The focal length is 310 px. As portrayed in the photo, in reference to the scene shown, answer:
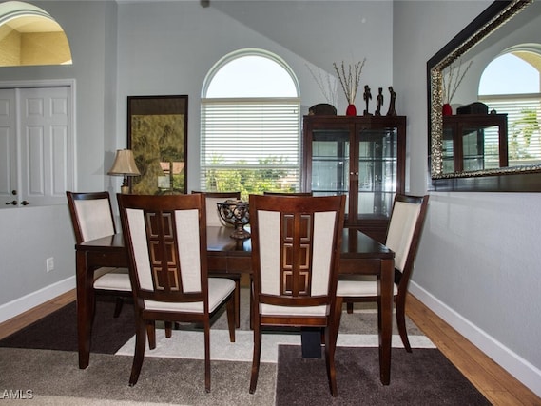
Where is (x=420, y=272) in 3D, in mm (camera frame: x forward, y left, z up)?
(2973, -1453, -670)

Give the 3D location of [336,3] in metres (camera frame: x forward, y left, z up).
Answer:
(3.79, -0.81, 2.46)

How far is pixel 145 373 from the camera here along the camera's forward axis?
1757mm

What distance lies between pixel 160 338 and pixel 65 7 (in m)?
3.92

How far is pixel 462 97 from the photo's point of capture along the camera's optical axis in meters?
2.26

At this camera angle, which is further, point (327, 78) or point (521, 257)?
point (327, 78)

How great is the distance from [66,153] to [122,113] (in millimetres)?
824

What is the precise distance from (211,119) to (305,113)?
47.3 inches

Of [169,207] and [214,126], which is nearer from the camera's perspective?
[169,207]

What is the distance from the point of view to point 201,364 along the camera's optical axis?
6.07 ft

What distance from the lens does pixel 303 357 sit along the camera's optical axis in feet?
6.28

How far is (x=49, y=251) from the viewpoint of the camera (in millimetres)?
2901

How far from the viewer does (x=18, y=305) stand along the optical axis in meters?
2.54

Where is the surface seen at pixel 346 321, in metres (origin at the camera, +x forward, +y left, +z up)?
(2.45, -0.61, -0.95)

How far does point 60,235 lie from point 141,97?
1.95 m

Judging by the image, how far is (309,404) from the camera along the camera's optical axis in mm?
1501

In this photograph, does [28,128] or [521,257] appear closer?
[521,257]

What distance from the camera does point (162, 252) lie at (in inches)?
59.1

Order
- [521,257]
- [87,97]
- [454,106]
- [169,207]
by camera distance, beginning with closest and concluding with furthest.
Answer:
[169,207]
[521,257]
[454,106]
[87,97]

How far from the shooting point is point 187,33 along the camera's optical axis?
392 centimetres

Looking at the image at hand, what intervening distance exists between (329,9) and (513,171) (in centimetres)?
310

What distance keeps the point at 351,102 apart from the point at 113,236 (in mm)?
2962

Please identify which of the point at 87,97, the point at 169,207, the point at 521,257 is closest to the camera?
the point at 169,207
